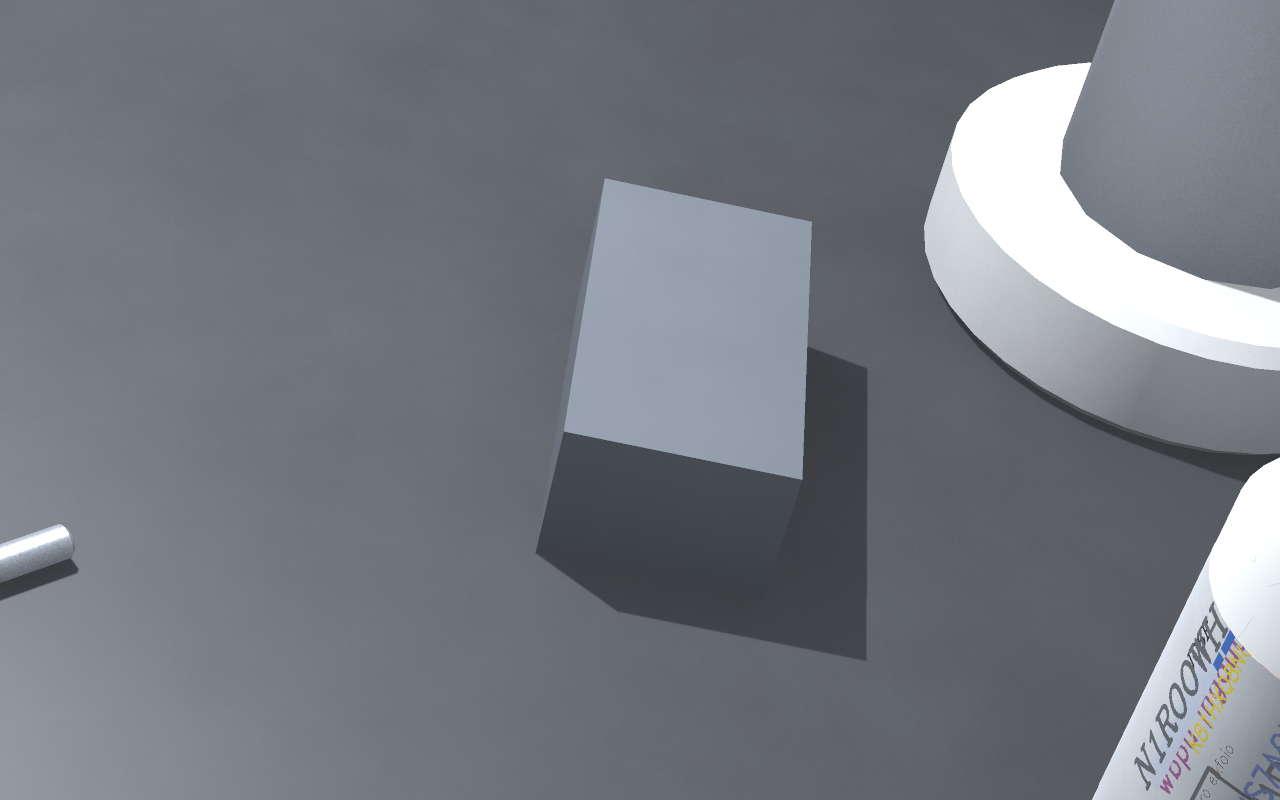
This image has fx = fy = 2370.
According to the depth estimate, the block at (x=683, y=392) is 20.4 inches from the camera.
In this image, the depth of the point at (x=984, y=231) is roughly 23.7 inches.
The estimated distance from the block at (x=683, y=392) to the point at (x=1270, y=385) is 6.2 inches.
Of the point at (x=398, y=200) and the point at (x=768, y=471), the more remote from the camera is the point at (x=398, y=200).
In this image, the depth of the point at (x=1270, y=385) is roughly 22.9 inches.
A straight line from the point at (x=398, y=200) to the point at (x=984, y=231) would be 6.0 inches long.
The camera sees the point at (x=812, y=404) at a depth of 23.0 inches.
